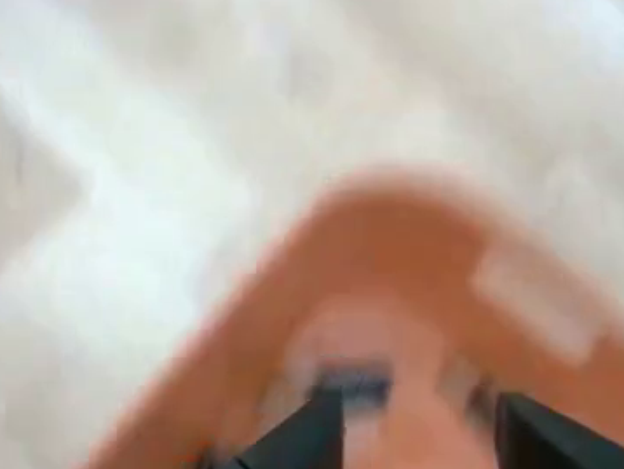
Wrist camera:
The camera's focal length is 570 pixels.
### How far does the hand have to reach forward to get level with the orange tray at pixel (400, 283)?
Approximately 13cm.

